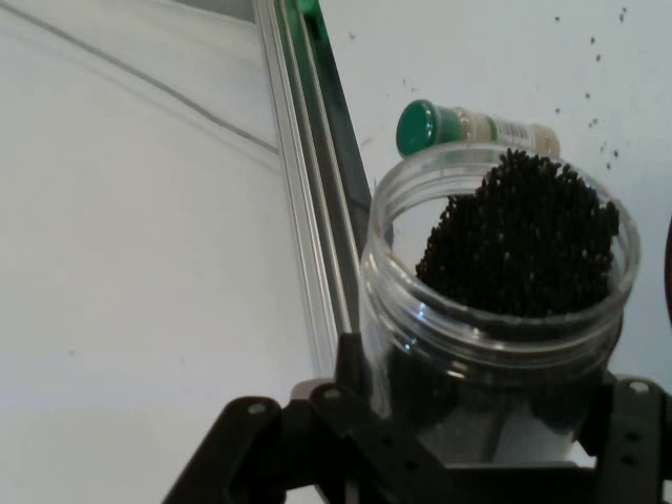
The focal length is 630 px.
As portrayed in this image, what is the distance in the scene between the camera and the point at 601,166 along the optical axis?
0.38m

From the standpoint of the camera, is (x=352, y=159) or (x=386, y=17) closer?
(x=386, y=17)

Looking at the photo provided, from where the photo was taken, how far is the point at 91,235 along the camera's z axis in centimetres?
70.0

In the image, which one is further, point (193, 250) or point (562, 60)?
point (193, 250)

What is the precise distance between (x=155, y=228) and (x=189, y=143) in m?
0.15

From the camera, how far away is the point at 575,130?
1.322ft

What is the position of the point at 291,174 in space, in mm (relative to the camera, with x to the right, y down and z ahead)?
(-58, -101, 824)

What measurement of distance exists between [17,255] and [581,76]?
550 mm

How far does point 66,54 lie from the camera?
0.82 m

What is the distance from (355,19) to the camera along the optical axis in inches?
26.87

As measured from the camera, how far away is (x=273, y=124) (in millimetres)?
916

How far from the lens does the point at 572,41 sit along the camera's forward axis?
41.0 cm

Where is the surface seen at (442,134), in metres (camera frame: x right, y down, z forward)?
(0.062, -0.068, 0.368)

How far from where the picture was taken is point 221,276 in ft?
2.44

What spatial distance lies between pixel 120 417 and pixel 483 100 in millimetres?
437

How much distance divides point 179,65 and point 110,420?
1.704 feet

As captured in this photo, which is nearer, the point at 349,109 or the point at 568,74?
the point at 568,74

